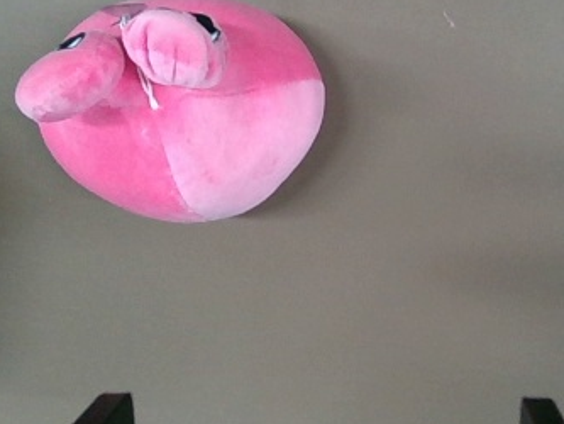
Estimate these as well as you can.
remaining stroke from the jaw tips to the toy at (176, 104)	22.3 cm.
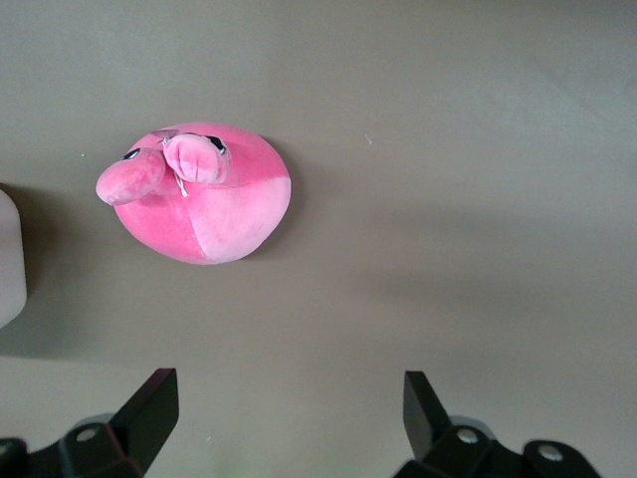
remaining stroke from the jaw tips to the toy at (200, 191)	19.9 cm.
